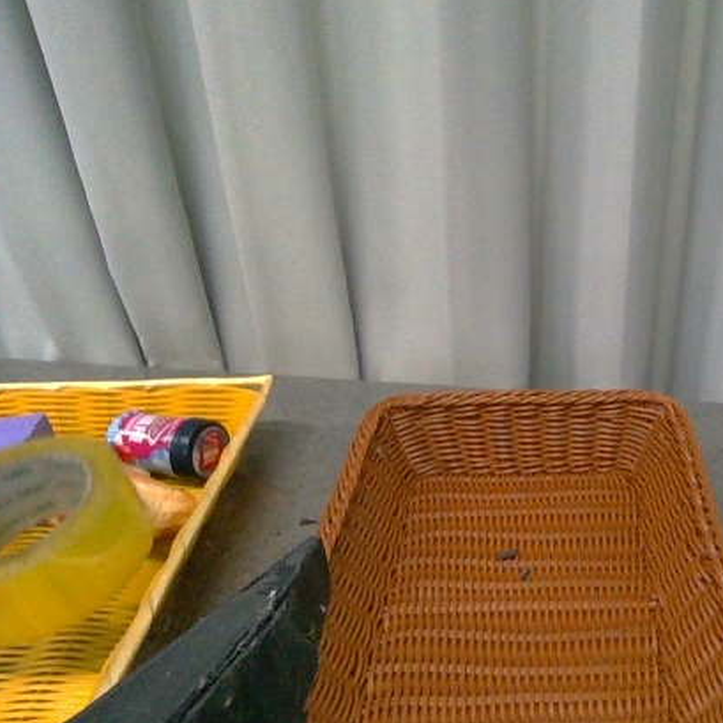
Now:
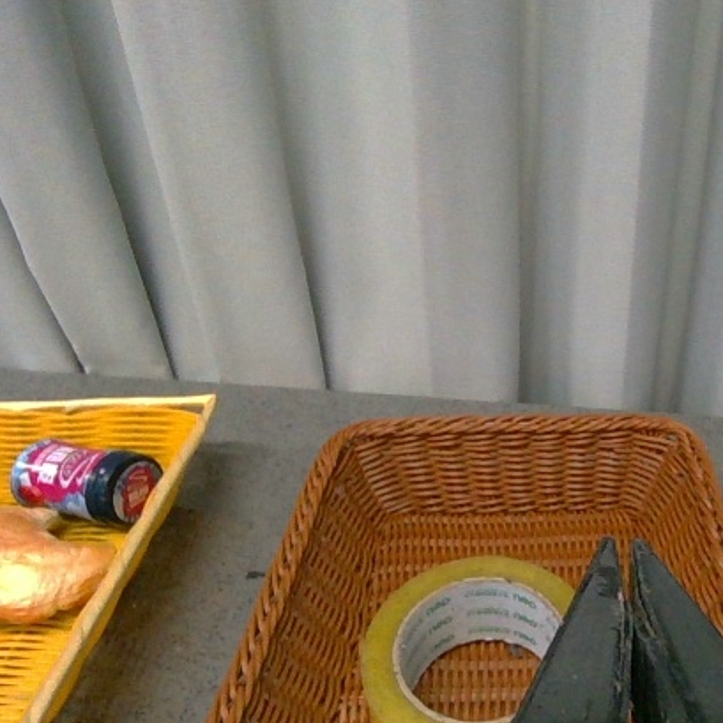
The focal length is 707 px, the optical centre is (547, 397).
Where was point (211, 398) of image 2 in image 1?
[268, 378]
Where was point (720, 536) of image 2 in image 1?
[697, 480]
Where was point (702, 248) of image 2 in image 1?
[688, 253]
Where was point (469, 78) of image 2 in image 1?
[488, 110]
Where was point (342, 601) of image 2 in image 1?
[383, 537]
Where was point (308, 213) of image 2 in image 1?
[349, 224]
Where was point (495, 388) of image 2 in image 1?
[509, 376]
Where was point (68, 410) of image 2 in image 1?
[147, 389]
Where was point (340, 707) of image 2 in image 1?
[384, 616]
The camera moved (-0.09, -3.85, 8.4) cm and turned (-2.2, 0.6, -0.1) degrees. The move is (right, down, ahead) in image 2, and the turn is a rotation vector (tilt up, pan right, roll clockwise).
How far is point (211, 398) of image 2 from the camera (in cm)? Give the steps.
In image 1: (268, 378)
Lens distortion: small
With the camera's turn undone = (268, 378) rotated by (2.2, -0.6, 0.1) degrees = (259, 350)
Parallax in x = 259 − 211 = 48 px
Pixels from centre = 259 − 547 = -288 px
Depth = (focal length × move right − pixels from centre × move ahead) ÷ parallax = (707 × (-0.09) − (-288) × 8.4) ÷ 48 = (-63.63 − (-2419.2)) ÷ 48 = 2355.57 ÷ 48 = 49.1 cm
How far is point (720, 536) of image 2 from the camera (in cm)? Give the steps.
In image 1: (697, 480)
Lens distortion: small
With the camera's turn undone = (697, 480) rotated by (2.2, -0.6, 0.1) degrees = (689, 453)
Parallax in y = 453 − 536 = -83 px
Pixels from centre = 453 − 397 = 56 px
Depth = (focal length × move down − pixels from centre × move ahead) ÷ parallax = (707 × (-3.85) − 56 × 8.4) ÷ (-83) = (-2721.95 − 470.4) ÷ (-83) = -3192.35 ÷ (-83) = 38.5 cm
